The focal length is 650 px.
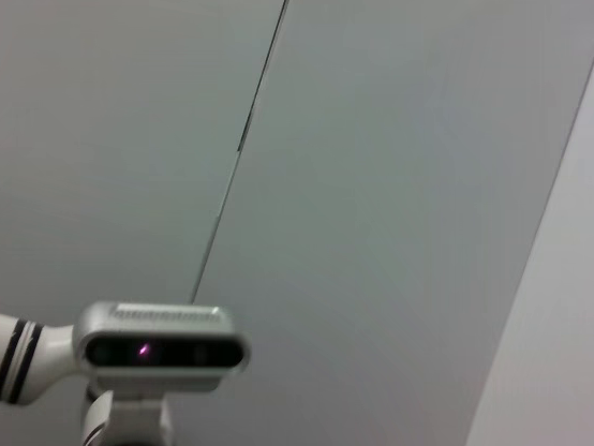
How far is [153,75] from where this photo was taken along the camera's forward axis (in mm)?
711

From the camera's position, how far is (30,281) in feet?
2.295

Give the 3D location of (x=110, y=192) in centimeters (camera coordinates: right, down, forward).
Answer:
(-20.3, -3.3, 70.9)

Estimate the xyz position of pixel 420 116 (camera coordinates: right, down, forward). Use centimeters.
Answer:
(15.1, -13.0, 79.6)

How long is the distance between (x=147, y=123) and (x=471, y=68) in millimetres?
400

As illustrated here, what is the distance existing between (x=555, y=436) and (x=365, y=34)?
19.86 inches

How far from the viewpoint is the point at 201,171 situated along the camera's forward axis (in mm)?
730

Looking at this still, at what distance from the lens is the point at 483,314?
838 mm

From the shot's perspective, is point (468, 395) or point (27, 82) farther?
point (468, 395)

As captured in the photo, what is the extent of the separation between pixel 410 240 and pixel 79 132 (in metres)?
0.404

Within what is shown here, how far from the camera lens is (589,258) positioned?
2.497 feet

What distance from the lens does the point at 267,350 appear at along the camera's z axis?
2.523 feet

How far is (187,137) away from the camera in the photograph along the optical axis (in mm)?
723

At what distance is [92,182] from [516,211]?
1.709ft

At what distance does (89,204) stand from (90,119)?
9.1cm

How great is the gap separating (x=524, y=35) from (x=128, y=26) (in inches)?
19.08

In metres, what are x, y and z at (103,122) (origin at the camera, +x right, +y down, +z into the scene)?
(-0.208, -0.108, 0.702)

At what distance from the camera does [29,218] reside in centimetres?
69.4

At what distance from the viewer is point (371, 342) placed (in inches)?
31.54
